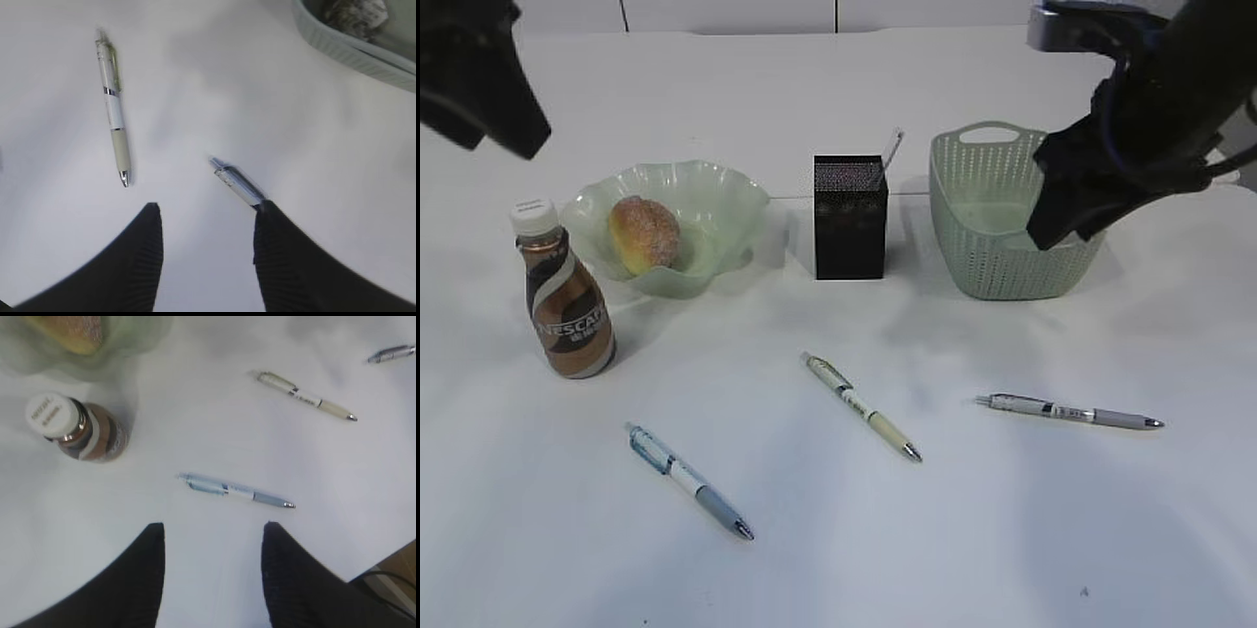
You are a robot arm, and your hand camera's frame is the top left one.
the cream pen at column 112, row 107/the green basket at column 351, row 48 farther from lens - the cream pen
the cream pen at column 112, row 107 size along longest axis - 5.9 inches
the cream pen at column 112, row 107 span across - 0.6 inches
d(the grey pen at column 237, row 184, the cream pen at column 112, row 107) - 5.3 inches
